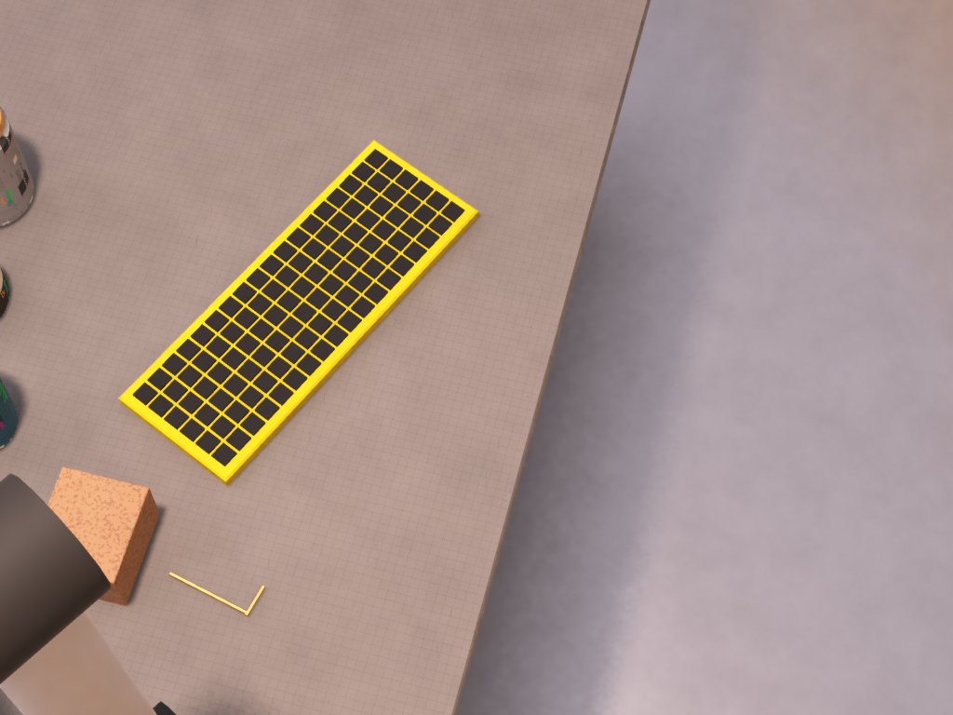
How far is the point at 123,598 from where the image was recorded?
1.430m

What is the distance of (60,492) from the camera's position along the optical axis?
142.6 centimetres

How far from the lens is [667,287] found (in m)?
2.300

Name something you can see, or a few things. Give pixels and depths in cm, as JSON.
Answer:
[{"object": "keyboard", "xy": [298, 312], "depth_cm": 155.6}, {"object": "box", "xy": [107, 524], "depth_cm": 141.4}]

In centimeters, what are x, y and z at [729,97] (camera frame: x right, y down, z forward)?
(36.5, -37.6, 244.4)

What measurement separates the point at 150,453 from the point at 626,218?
3.335ft

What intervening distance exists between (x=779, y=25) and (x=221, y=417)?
4.337 ft

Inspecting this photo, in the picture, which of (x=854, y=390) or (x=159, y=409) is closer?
(x=159, y=409)

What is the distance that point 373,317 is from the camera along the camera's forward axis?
1.559 metres

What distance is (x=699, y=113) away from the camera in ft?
7.975

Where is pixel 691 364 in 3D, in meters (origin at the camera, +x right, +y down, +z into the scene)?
(0.285, 0.009, 2.247)

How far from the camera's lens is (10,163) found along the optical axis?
1.550 metres

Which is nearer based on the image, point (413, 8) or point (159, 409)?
point (159, 409)

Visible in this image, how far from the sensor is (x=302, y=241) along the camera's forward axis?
1591 mm

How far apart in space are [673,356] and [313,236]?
78.4 centimetres

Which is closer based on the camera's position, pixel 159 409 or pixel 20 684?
pixel 20 684

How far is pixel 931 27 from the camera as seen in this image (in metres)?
2.507

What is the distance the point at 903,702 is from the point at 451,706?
0.840 meters
